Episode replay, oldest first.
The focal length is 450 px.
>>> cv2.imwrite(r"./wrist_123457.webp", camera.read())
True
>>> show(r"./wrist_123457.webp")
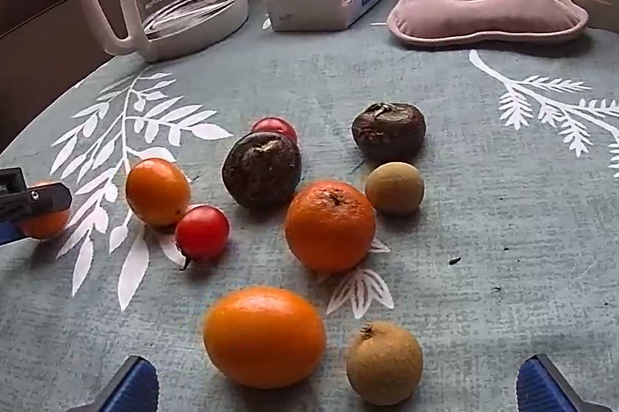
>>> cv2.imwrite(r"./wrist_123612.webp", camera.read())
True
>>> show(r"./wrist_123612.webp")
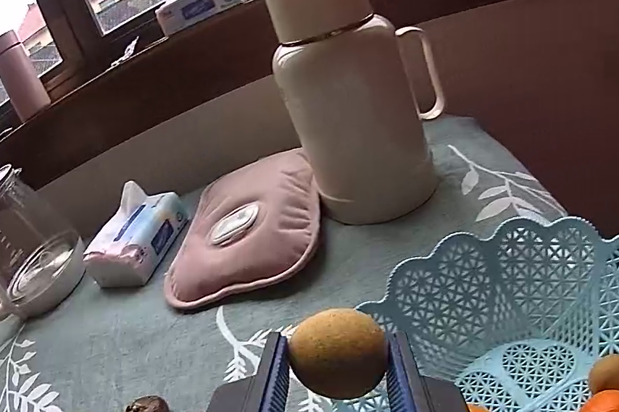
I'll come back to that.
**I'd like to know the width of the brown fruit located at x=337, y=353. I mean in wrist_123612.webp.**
Something like 2.6 centimeters.

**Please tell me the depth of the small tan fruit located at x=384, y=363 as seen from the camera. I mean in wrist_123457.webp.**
Depth: 13.7 centimeters.

